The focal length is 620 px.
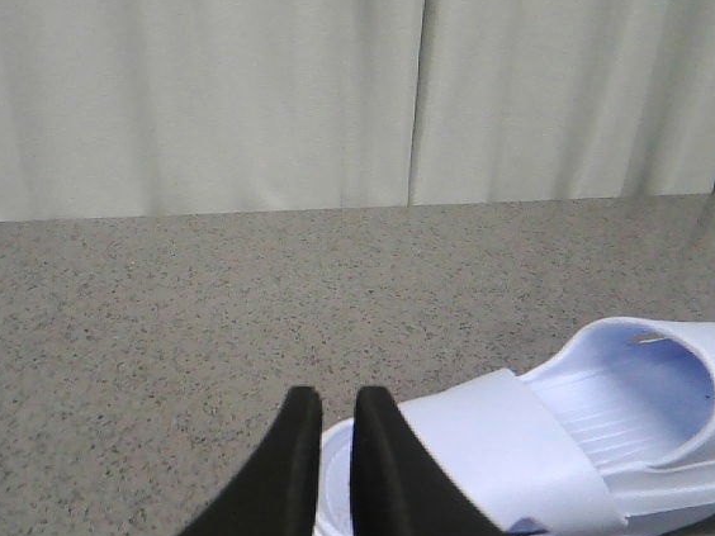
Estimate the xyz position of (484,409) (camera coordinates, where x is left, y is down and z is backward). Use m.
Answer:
(-0.061, 0.067, -0.302)

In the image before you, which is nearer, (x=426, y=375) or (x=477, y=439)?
(x=477, y=439)

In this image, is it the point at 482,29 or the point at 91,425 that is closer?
the point at 91,425

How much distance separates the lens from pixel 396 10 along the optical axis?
20.84 inches

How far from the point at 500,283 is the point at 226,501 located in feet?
1.526

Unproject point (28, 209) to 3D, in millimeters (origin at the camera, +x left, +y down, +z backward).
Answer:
(282, -50, -531)

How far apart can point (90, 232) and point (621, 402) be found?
0.424 metres

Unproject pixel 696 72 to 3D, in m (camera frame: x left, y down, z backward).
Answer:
(-0.354, -0.205, -0.666)

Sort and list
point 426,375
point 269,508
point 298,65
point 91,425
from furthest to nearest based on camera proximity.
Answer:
point 298,65, point 426,375, point 91,425, point 269,508

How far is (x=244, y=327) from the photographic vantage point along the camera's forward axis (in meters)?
0.432

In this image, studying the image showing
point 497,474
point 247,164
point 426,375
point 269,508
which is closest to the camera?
point 269,508

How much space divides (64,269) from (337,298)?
21.0 centimetres

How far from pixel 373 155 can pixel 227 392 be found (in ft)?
0.983

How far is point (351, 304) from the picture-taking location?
18.52 inches

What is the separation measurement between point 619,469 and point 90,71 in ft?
1.513

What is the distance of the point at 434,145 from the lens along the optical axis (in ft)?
1.984

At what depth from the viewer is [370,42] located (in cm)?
53.9

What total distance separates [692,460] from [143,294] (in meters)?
0.355

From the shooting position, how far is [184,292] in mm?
463

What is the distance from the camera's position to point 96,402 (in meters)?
0.358

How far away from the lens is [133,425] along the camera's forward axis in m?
0.345

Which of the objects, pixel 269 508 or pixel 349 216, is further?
pixel 349 216

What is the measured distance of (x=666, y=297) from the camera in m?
0.529
